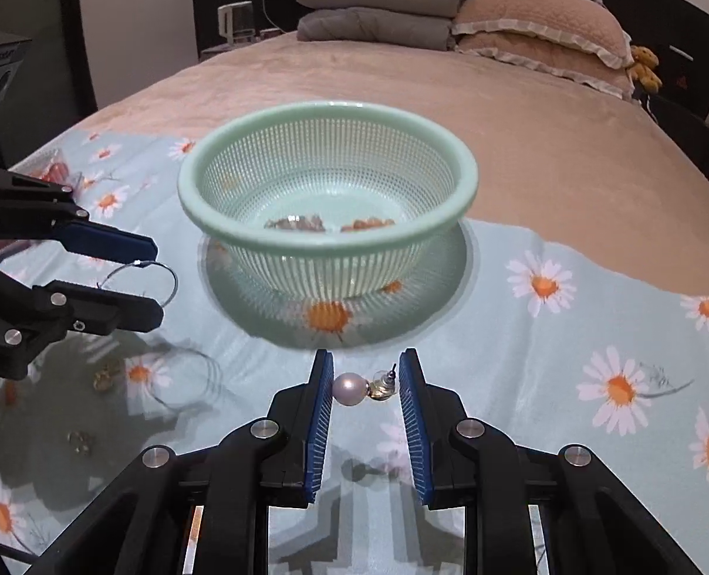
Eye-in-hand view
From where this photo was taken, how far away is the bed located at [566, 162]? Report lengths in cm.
40.7
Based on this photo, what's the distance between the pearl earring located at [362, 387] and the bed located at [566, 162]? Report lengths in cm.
45.4
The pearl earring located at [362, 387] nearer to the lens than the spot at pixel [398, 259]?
Yes
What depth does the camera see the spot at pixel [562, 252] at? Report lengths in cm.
26.6
